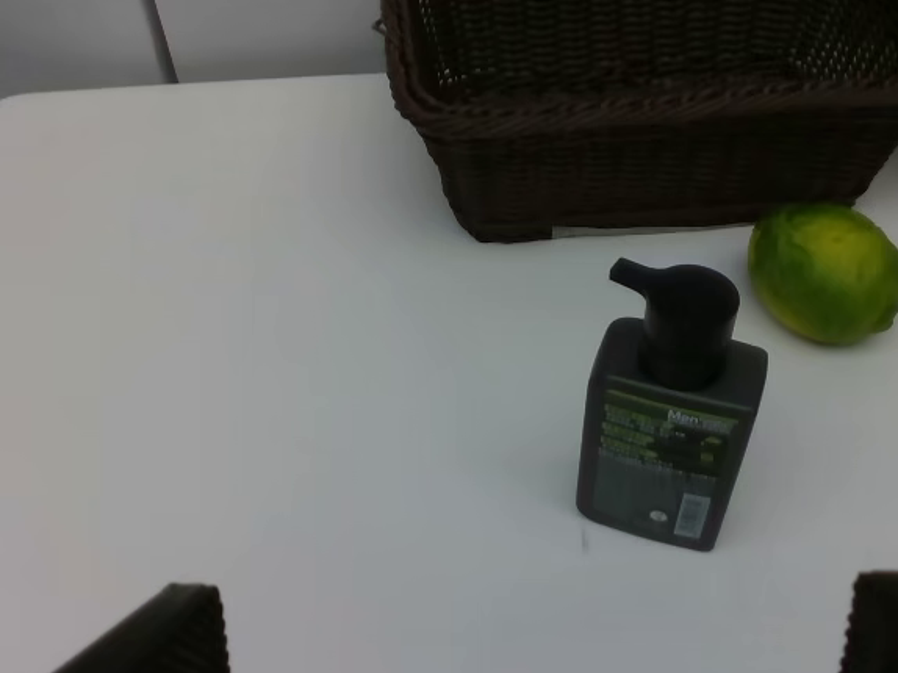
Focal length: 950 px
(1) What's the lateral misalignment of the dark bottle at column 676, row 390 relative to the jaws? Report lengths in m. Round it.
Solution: Right by 0.06 metres
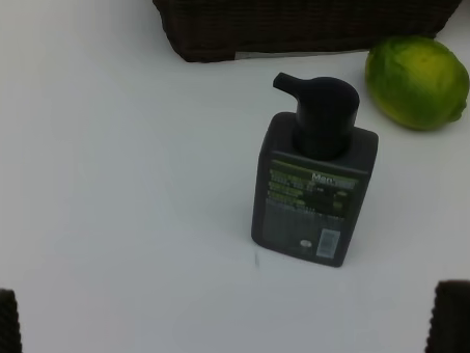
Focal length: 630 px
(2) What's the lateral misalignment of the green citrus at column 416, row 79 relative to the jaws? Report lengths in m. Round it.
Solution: Right by 0.15 metres
